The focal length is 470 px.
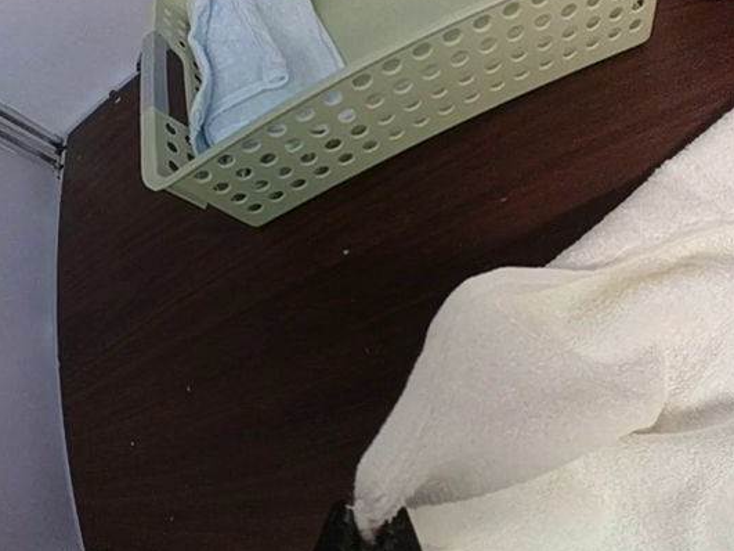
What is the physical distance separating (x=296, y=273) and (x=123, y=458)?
0.596 ft

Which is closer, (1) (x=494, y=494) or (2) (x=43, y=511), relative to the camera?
(1) (x=494, y=494)

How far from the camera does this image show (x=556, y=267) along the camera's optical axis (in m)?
0.180

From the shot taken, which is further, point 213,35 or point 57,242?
point 57,242

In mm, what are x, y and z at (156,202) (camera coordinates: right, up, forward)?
(-160, 56, 329)

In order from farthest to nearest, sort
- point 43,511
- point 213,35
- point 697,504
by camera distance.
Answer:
point 43,511
point 213,35
point 697,504

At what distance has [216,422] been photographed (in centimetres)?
25.4

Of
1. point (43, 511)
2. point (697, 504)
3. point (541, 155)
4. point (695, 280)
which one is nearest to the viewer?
point (697, 504)

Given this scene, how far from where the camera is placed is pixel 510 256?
0.714ft

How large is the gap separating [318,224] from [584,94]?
16.8 centimetres

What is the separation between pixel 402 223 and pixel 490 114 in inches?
3.14

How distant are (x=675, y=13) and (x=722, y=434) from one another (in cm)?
24.2

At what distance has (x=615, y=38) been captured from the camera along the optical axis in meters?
0.205

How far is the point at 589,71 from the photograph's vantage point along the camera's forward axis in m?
0.227

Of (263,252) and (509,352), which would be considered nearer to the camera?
(509,352)

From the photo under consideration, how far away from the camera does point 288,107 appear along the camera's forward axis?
0.186 metres

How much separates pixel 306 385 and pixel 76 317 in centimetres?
23.0

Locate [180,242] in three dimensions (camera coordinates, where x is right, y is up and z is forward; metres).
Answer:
(-0.129, 0.023, 0.306)

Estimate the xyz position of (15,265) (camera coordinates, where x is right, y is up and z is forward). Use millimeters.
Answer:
(-361, 12, 386)

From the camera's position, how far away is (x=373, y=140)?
234 mm

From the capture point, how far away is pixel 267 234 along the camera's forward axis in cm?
27.7

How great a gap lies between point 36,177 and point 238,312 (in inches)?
15.22

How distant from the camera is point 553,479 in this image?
167mm
